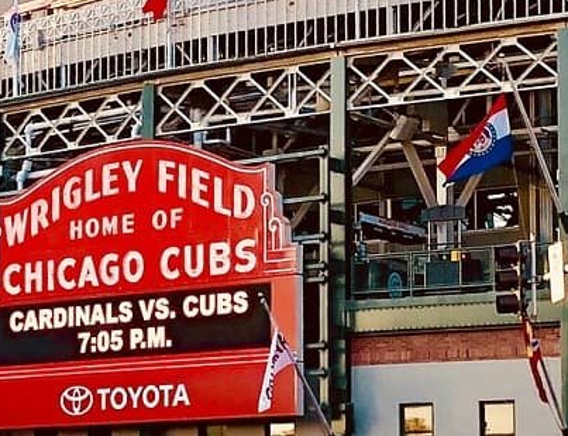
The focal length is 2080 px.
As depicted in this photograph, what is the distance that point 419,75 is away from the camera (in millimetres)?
42848

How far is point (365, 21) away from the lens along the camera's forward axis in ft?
145

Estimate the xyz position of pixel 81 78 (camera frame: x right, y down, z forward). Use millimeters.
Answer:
(-4713, -3243, 48404)

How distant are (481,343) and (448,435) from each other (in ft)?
6.34

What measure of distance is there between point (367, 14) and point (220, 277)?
631 cm

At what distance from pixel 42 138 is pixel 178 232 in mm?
5822

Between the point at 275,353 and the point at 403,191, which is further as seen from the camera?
the point at 403,191

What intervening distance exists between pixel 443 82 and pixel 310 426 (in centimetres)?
763

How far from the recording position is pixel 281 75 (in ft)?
147

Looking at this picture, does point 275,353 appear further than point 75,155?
No

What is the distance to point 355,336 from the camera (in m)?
42.7

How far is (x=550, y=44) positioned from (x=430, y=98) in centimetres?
265

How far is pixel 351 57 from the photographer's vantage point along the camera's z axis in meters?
43.7

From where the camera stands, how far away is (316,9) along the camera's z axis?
4462 cm

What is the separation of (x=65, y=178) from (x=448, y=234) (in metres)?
8.56

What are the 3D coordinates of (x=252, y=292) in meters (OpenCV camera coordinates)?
(-0.64, 1.55, 43.25)

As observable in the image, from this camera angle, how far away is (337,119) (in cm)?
4366

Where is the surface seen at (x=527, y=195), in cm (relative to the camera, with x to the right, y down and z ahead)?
(531, -48, 4586)

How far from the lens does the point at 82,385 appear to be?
45616 millimetres

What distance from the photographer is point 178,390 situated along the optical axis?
145 feet
